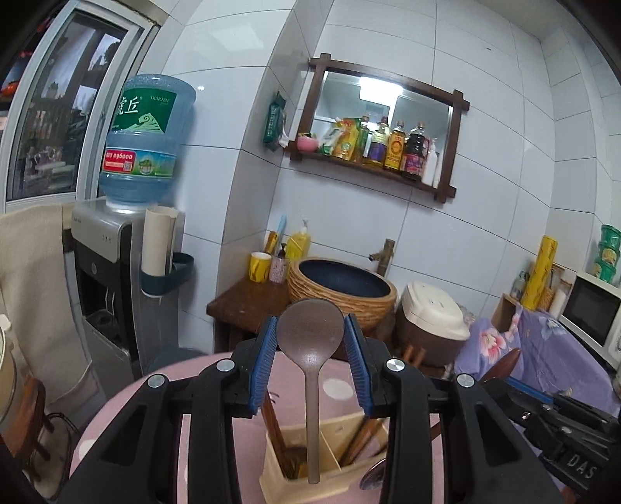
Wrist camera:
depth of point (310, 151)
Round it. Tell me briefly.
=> 89 centimeters from the camera.
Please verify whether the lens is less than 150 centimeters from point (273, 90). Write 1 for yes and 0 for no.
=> 1
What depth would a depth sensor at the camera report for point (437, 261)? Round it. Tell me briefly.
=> Point (437, 261) sits about 99 centimeters away.
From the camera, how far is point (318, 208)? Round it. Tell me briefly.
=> It's 102 centimeters away.
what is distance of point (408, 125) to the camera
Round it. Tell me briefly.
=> I'd say 87 centimeters.
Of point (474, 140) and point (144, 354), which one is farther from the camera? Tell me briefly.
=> Probably point (474, 140).
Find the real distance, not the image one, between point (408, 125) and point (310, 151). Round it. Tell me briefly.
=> Estimated: 46 centimeters.
